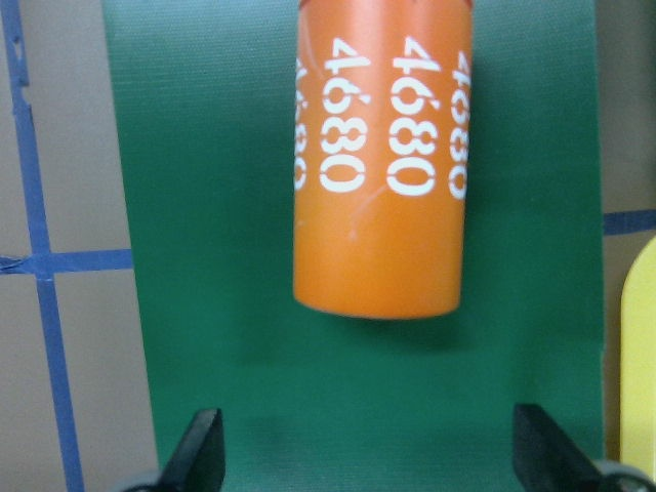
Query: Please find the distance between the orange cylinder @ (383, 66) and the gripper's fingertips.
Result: 11 centimeters.
